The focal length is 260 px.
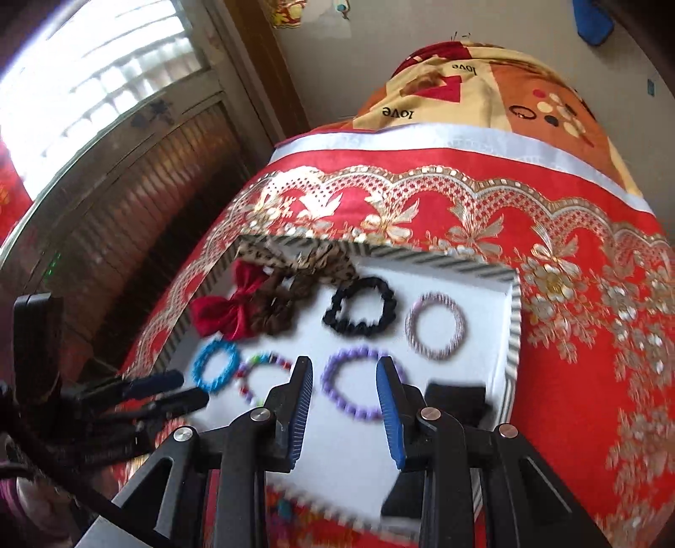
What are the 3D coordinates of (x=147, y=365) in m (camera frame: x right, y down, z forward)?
(-0.277, 0.095, 0.291)

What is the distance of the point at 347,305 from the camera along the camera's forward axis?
0.841ft

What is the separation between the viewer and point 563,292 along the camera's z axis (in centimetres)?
19.7

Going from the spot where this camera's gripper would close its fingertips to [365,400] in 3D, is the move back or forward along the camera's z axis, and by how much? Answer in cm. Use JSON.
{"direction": "forward", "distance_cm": 7.1}

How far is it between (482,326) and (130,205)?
0.595 meters

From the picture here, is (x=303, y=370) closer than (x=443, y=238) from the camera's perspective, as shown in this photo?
Yes

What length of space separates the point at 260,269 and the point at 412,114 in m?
0.338

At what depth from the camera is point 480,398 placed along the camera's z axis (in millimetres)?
155

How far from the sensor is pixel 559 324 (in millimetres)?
183

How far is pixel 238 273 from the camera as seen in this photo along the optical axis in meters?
0.285

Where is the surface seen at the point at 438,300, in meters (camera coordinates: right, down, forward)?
(0.092, 0.001, 0.232)

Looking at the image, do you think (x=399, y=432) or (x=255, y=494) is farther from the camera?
(x=399, y=432)

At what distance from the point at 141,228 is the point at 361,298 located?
468 millimetres

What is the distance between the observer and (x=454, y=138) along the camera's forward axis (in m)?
0.286

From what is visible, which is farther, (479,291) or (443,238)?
(443,238)

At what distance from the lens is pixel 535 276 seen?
218 millimetres

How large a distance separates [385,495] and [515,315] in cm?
17.2

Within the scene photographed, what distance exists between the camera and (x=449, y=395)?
0.164 m

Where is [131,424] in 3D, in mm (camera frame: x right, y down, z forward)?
(-130, 78, 109)

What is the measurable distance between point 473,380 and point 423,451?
0.148 meters

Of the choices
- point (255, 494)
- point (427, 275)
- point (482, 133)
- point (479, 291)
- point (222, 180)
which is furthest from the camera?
point (222, 180)

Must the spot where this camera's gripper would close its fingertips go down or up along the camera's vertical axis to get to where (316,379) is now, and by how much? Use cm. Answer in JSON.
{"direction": "down", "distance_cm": 3.4}

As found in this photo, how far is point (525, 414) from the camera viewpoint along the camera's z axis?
15.5cm

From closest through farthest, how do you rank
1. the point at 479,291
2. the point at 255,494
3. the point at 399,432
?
the point at 255,494 < the point at 399,432 < the point at 479,291

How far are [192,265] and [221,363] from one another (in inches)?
8.57

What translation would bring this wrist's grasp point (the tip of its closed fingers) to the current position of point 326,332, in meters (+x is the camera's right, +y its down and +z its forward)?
(-0.013, -0.005, 0.117)

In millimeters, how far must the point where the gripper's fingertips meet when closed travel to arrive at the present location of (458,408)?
92
